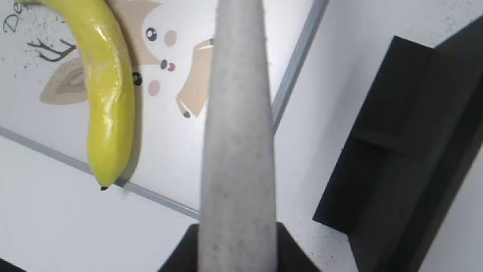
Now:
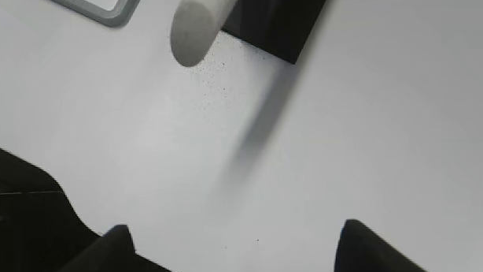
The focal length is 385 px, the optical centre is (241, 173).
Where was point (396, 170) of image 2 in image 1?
out of view
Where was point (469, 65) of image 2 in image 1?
out of view
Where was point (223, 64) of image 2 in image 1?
[330, 258]
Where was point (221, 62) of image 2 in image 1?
[328, 257]
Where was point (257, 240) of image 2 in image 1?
out of view
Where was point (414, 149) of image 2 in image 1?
out of view
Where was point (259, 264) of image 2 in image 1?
out of view
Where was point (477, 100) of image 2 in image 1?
out of view
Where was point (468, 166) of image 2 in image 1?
out of view
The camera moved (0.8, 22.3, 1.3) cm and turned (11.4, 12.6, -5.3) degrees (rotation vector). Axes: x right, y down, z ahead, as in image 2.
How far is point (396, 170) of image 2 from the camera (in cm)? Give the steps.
In image 1: out of view, so can't triangulate
Depth by eye ≈ 29.6 cm
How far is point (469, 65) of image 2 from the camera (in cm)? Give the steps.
In image 1: out of view, so can't triangulate
Depth by eye ≈ 30.2 cm
